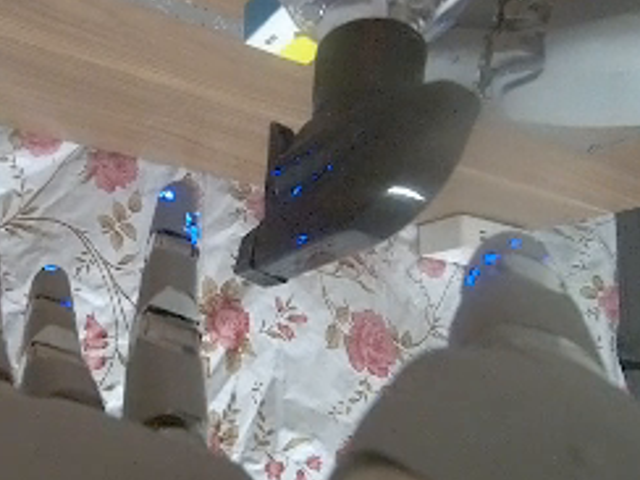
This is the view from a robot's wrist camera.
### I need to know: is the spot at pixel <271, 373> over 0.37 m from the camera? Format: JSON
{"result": true}

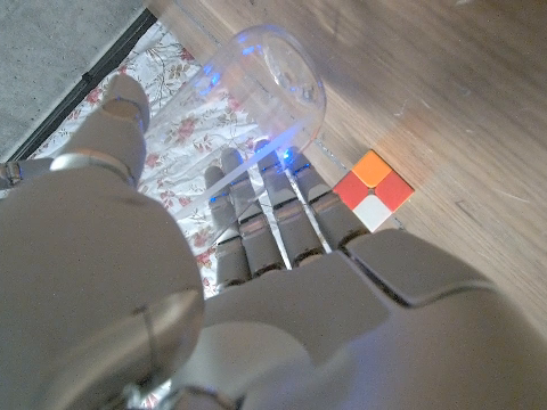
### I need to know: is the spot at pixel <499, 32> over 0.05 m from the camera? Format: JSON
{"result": true}

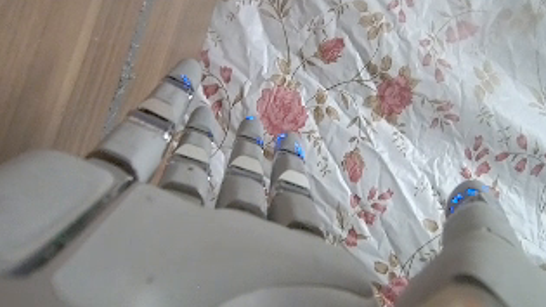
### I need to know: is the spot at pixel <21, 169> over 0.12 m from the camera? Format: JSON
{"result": false}

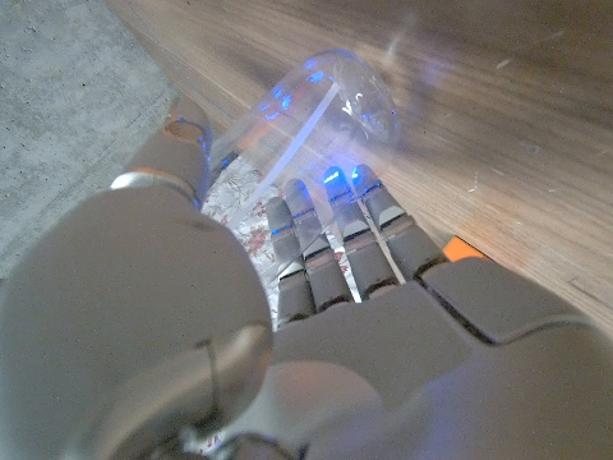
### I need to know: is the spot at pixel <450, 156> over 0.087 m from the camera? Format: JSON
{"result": true}

